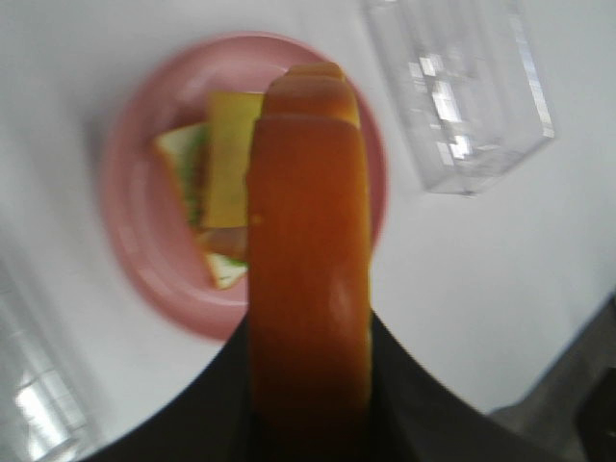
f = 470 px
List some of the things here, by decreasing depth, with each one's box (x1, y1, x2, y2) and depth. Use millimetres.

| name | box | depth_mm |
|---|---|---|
| clear plastic container | [365, 0, 554, 194] | 449 |
| pink plate | [102, 33, 386, 339] | 315 |
| sandwich | [153, 122, 247, 290] | 282 |
| clear plastic container | [0, 259, 92, 462] | 279 |

